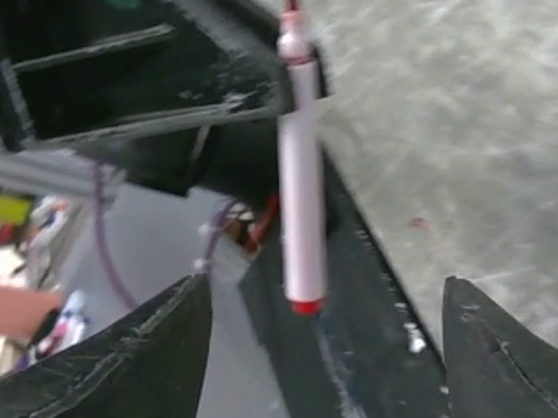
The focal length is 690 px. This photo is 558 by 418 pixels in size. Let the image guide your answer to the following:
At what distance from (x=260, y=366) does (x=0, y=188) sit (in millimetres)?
792

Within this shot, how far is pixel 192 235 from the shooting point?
651 millimetres

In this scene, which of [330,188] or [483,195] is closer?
[483,195]

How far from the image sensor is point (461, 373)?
123mm

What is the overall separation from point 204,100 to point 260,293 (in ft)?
1.16

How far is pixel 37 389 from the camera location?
0.289 ft

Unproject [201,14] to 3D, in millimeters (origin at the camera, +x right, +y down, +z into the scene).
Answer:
(-19, -47, 169)

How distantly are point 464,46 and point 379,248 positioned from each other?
0.14 metres

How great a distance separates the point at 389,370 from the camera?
38.8 centimetres

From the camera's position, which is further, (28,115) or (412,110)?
(412,110)

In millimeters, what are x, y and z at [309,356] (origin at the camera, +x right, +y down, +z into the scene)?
(21, 97, 451)

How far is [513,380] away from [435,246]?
0.31m

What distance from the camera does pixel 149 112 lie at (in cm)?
19.2

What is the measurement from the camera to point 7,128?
20.2 cm

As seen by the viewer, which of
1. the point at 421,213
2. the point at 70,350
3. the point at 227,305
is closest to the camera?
the point at 70,350

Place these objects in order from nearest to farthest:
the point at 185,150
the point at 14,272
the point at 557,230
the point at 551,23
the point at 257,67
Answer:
the point at 257,67, the point at 557,230, the point at 551,23, the point at 185,150, the point at 14,272

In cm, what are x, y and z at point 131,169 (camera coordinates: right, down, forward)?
(-9.4, -2.5, 45.5)

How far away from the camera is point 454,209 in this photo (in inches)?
15.00

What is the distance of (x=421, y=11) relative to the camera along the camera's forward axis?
45.0 centimetres

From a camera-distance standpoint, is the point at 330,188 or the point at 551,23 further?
the point at 330,188

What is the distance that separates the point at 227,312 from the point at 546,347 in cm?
47.2

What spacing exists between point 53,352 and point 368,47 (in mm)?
550

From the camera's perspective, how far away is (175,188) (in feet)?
1.56
